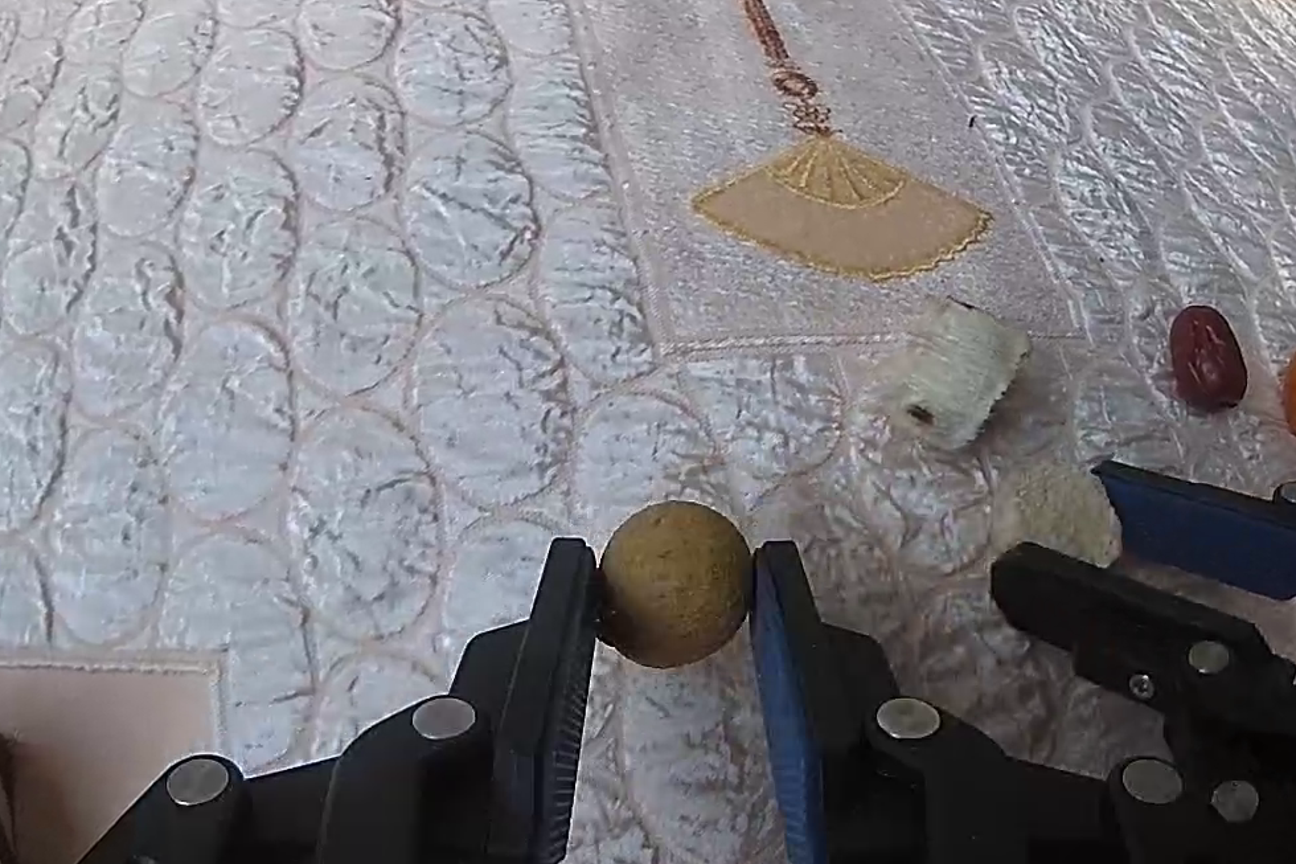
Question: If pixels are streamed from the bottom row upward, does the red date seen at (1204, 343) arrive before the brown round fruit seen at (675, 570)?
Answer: no

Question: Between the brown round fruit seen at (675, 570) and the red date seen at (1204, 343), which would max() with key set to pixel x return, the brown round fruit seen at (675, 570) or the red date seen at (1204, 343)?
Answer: the red date

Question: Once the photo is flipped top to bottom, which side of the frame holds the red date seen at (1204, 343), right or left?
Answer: right

